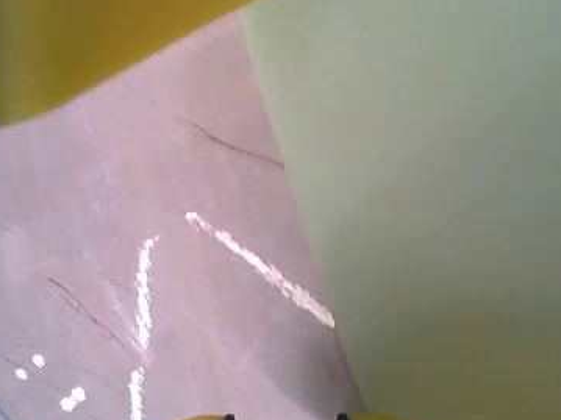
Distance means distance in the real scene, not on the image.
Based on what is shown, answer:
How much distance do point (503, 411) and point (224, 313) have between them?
0.049m

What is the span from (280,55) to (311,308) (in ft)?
0.120

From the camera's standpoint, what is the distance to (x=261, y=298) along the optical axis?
0.320 ft

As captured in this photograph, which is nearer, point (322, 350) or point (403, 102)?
point (403, 102)

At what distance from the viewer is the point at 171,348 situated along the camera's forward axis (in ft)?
0.401

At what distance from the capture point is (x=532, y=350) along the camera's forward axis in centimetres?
6.8

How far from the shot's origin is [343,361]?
9.0cm

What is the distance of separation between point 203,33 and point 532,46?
0.149 ft

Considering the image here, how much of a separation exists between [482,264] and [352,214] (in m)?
0.018

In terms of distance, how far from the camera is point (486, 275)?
69 millimetres

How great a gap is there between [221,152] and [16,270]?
99mm

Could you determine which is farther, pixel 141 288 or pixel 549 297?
pixel 141 288

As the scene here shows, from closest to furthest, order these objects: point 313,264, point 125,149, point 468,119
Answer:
point 468,119
point 313,264
point 125,149

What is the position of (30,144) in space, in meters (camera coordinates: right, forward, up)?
(-0.054, 0.133, 0.014)

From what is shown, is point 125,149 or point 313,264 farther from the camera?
point 125,149

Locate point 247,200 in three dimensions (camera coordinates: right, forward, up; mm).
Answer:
(-5, 91, 1)

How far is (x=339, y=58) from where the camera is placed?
0.236 ft

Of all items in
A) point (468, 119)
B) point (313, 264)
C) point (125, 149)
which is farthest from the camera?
point (125, 149)

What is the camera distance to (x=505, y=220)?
6.5 cm

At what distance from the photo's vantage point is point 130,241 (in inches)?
4.67

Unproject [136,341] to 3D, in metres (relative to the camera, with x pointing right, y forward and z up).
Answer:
(-0.031, 0.131, -0.028)

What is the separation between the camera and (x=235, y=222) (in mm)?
95
